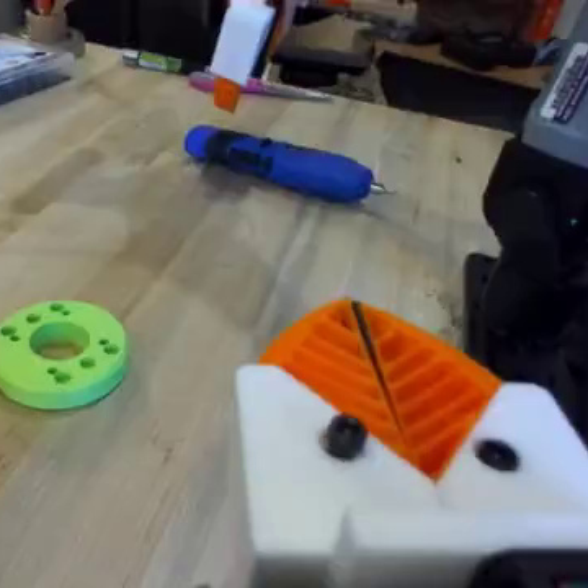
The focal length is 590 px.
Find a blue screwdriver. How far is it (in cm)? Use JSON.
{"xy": [329, 177], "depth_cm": 59.3}
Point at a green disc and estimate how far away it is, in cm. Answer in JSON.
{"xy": [59, 342], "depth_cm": 40.4}
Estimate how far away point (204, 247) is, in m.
0.526
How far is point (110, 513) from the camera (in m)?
0.313
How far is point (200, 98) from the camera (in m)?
0.826
